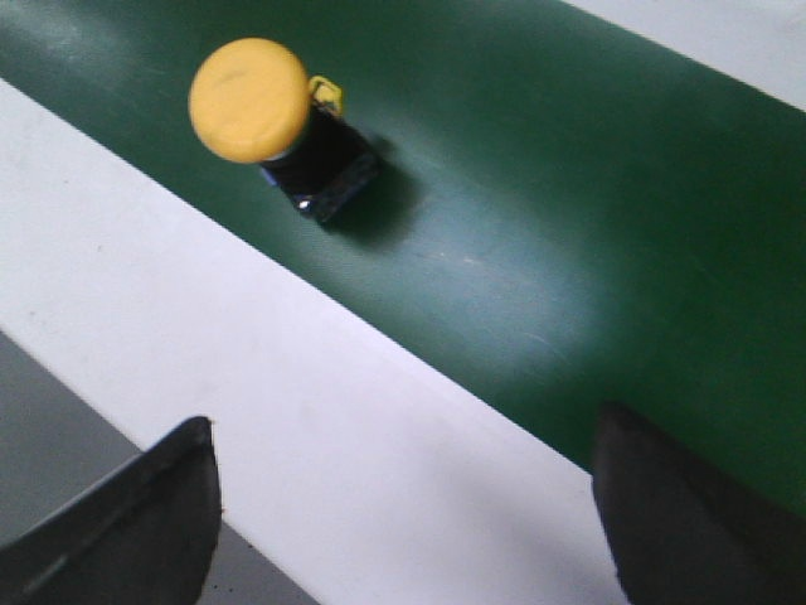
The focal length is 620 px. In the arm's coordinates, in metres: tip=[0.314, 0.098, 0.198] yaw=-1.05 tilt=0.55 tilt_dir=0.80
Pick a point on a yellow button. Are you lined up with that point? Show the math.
Yellow button: at (249, 97)
Where the gripper would land: (476, 419)
Offset right in the image ≈ -0.055 m
Offset up in the image ≈ 0.101 m
Image right, in the arm's axes = (cos(yaw), sin(yaw)) = (cos(-1.05), sin(-1.05)) = (0.498, -0.867)
Image up, in the arm's axes = (-sin(yaw), cos(yaw)) = (0.867, 0.498)
Move = offset right × image right + offset up × image up = -0.055 × (0.498, -0.867) + 0.101 × (0.867, 0.498) = (0.060, 0.098) m
Goal = tip + move = (0.314, 0.098) + (0.060, 0.098) = (0.374, 0.196) m
Length of the move = √(0.060² + 0.098²) = 0.115 m
Lined up (within 0.02 m)? 0.115 ≥ 0.02, so no
